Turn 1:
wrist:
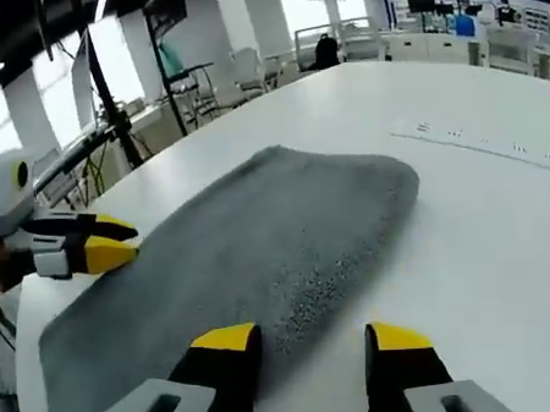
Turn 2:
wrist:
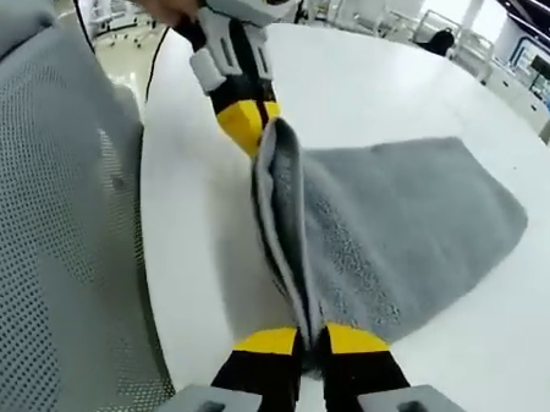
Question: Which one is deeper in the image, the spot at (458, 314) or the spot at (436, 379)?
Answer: the spot at (458, 314)

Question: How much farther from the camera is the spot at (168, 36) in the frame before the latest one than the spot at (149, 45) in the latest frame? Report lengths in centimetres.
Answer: 107 centimetres

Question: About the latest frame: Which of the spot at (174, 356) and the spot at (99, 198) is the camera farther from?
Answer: the spot at (99, 198)

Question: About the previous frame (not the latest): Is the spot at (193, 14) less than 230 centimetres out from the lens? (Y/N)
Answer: N

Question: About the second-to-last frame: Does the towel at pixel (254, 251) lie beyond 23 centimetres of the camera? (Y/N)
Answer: N

